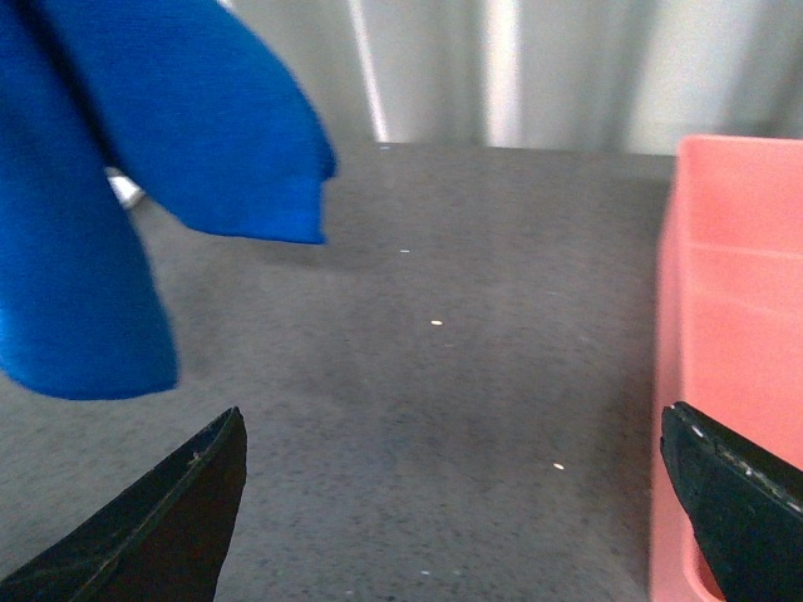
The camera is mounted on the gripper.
| side shift to align with the blue towel at (252, 156) (meters; use signs: + is right) | -0.086 |
| fingertips to the blue towel at (252, 156) along approach axis (meters) | 0.186 |
